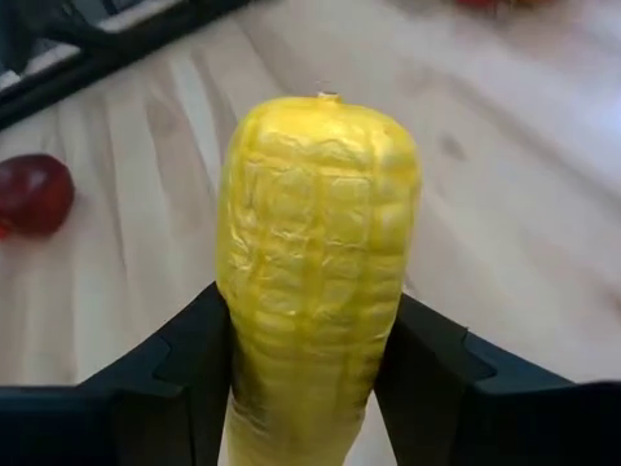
need distance the yellow corn cob at (317,246) to the point at (362,250)
Measure in cm. Reply in plain English.
The distance is about 0.8 centimetres.
How much more remote from the camera is the point at (450,92) than the point at (245,218)? Measure in cm. Reply in plain English.
Approximately 27.0 centimetres.
Please estimate how far the point at (271,47) lies from the point at (230,361). Measure in cm. Reply in plain English.
Roughly 43.8 centimetres in a straight line.
